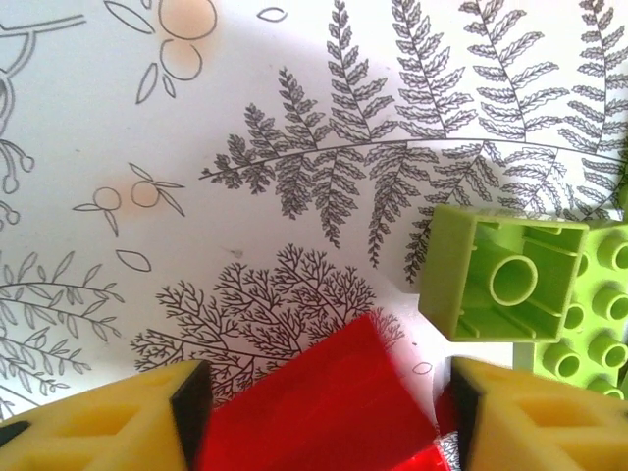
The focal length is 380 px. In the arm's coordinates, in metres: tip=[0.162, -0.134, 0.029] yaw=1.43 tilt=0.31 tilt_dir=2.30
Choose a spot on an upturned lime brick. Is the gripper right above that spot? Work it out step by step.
Upturned lime brick: pixel (500, 285)
Where the gripper would land: (310, 339)
Offset right in the picture ≈ 0.049 m
Offset up in the picture ≈ 0.018 m
Picture right, in the arm's axes = (cos(yaw), sin(yaw)) = (cos(1.43), sin(1.43)) = (0.140, 0.990)
Picture up, in the arm's axes = (-sin(yaw), cos(yaw)) = (-0.990, 0.140)
Move = offset right × picture right + offset up × picture up = 0.049 × (0.140, 0.990) + 0.018 × (-0.990, 0.140) = (-0.011, 0.051) m
Goal = tip + move = (0.162, -0.134) + (-0.011, 0.051) = (0.151, -0.083) m
Length of the move = √((-0.011)² + 0.051²) = 0.052 m
Lined up (within 0.02 m)? 0.052 ≥ 0.02, so no
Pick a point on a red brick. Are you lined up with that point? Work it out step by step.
Red brick: pixel (305, 384)
Where the gripper would land: (310, 339)
Offset right in the picture ≈ -0.002 m
Offset up in the picture ≈ -0.012 m
Picture right, in the arm's axes = (cos(yaw), sin(yaw)) = (cos(1.43), sin(1.43)) = (0.140, 0.990)
Picture up, in the arm's axes = (-sin(yaw), cos(yaw)) = (-0.990, 0.140)
Move = offset right × picture right + offset up × picture up = -0.002 × (0.140, 0.990) + (-0.012) × (-0.990, 0.140) = (0.012, -0.004) m
Goal = tip + move = (0.162, -0.134) + (0.012, -0.004) = (0.174, -0.138) m
Length of the move = √(0.012² + (-0.004)²) = 0.013 m
Lined up (within 0.02 m)? 0.013 < 0.02, so yes
